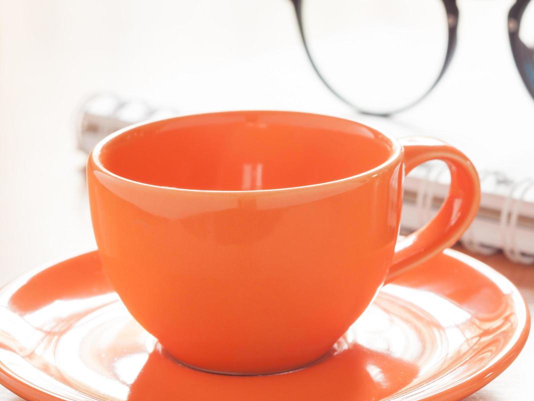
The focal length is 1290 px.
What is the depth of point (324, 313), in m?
0.34
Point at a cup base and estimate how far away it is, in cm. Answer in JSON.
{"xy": [229, 373], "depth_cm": 34.7}
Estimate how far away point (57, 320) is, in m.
0.38
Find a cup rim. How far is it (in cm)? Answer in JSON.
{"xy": [318, 185], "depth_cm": 32.5}
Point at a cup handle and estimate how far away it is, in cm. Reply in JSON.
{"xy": [448, 209], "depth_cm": 38.1}
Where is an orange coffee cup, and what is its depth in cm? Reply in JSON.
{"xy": [261, 228], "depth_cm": 32.2}
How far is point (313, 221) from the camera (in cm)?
32.6
